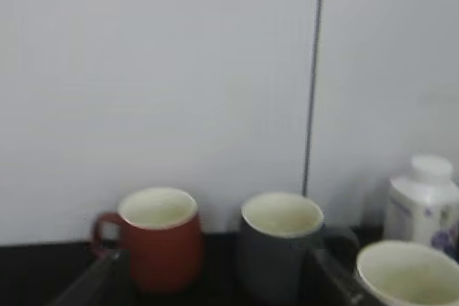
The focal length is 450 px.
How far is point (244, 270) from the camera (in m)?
0.445
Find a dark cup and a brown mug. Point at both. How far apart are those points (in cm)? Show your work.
Dark cup: at (281, 225), depth ≈ 47.9 cm
Brown mug: at (149, 234), depth ≈ 43.1 cm
Offset in the image plane ≈ 13.5 cm
Depth offset = 47.9 - 43.1 = 4.8 cm
Distance = √(offset in the image plane² + depth offset²) = √(13.5² + 4.8²) = 14.3 cm
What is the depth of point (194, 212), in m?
0.455
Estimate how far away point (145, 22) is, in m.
0.467
